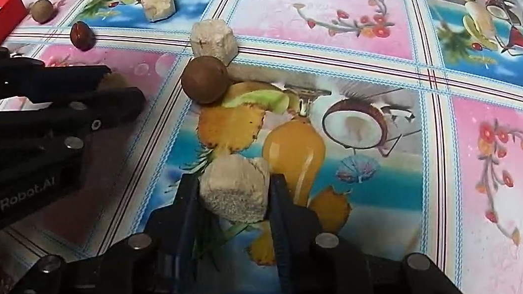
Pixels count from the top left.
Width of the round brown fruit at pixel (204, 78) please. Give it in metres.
Approximately 0.024 metres.

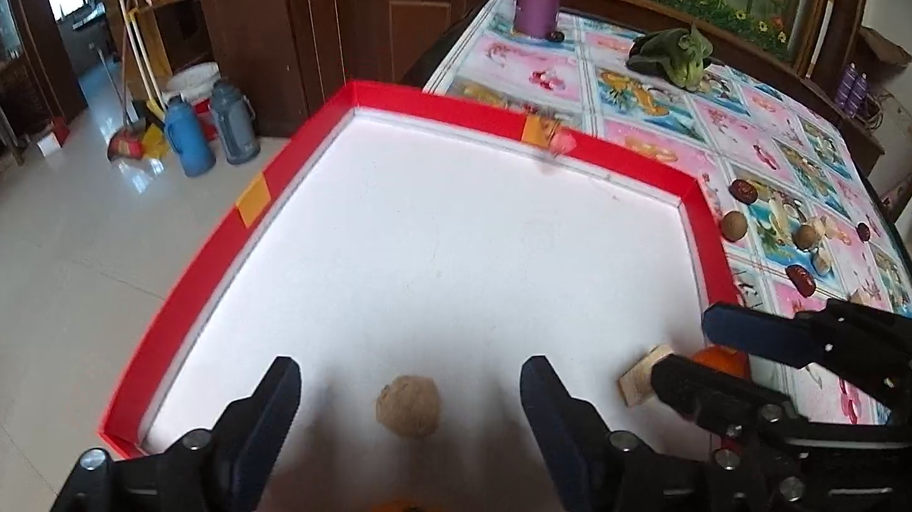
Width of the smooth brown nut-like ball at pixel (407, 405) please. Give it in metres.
Approximately 0.023 metres.

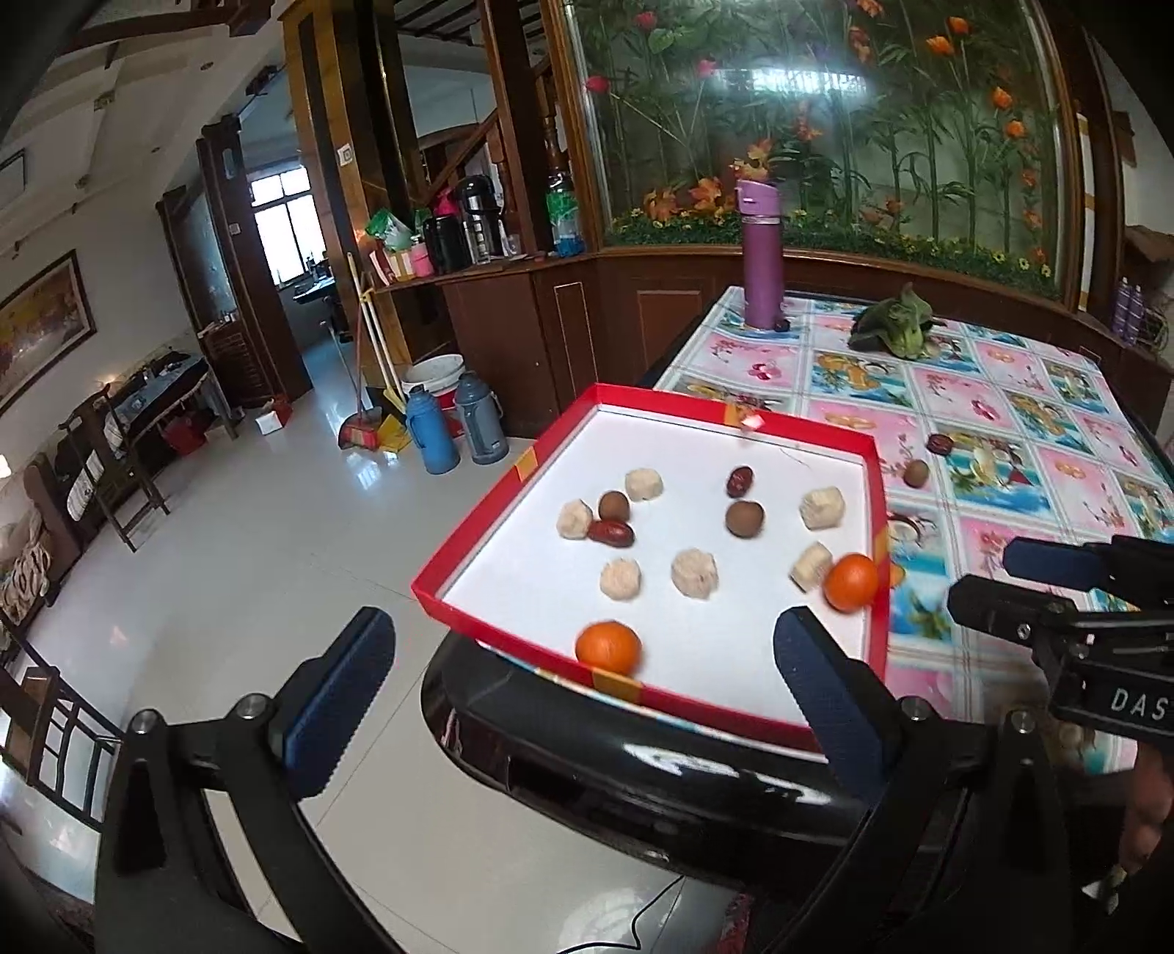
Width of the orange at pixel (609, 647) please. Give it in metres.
Approximately 0.032 metres.

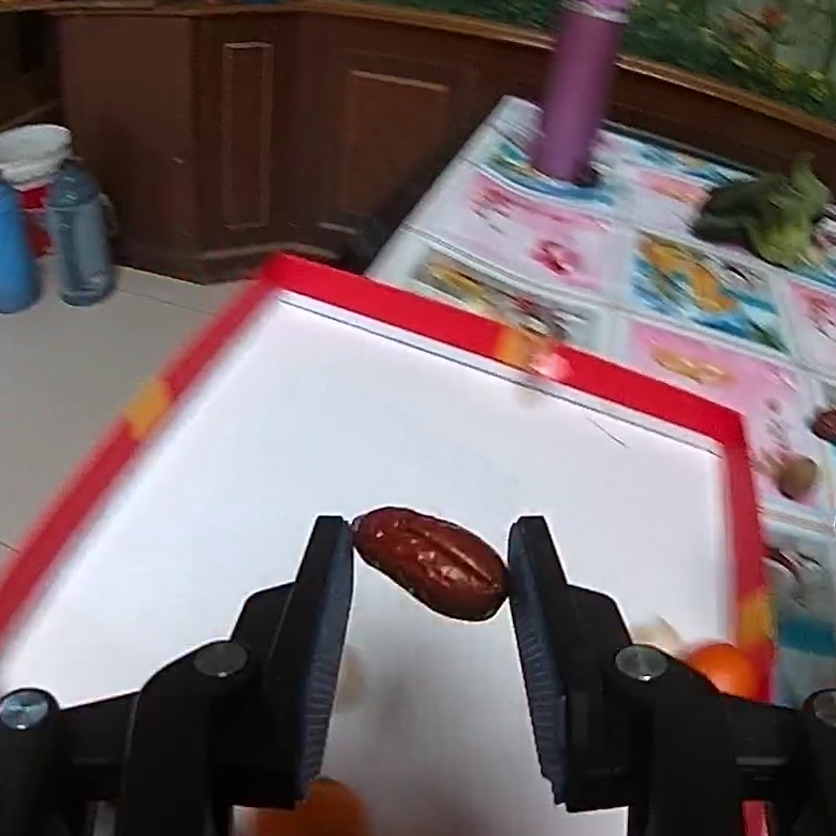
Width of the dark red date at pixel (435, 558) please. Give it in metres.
Approximately 0.015 metres.

